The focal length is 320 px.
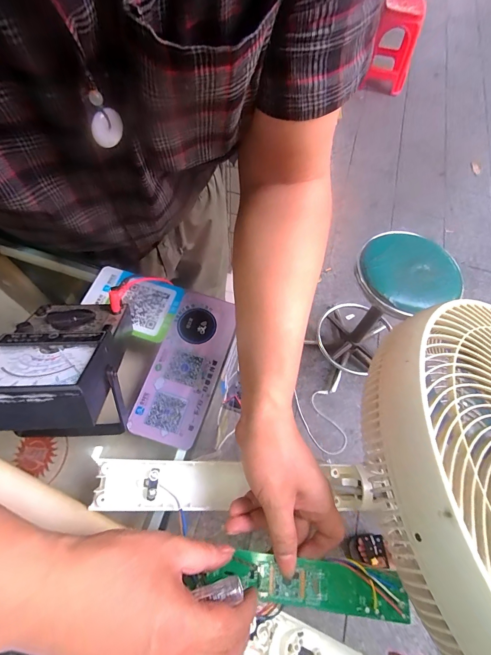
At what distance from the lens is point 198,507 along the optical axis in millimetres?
332

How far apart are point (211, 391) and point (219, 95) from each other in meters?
0.30

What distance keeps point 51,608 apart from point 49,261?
1.438ft

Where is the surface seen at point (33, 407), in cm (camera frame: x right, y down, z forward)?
(-18.9, 7.1, 28.3)

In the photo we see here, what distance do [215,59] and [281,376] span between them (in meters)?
0.23

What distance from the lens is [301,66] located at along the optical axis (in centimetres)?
21.9

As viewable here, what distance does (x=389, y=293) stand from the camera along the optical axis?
90.9cm

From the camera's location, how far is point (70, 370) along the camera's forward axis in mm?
292

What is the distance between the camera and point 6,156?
9.53 inches

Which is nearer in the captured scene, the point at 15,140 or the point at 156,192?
the point at 15,140

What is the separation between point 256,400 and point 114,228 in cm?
24.2

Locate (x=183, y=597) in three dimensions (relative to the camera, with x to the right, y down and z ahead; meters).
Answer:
(-0.041, 0.180, 0.212)

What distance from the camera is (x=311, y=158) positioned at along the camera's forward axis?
0.936 ft

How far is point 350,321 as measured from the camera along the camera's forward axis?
5.236ft

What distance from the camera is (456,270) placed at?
3.251 feet

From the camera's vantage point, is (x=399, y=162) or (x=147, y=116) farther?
(x=399, y=162)

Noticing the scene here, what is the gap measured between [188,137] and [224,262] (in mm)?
484

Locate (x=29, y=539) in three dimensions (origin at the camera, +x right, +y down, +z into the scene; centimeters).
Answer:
(-13.6, 13.4, 20.0)

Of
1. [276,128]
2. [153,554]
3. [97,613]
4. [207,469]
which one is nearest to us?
[97,613]

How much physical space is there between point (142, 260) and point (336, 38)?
0.43 meters

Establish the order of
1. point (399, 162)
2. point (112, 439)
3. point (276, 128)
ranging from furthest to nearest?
point (399, 162) > point (112, 439) > point (276, 128)

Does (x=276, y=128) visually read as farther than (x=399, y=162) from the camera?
No

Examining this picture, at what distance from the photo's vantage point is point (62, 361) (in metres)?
0.30
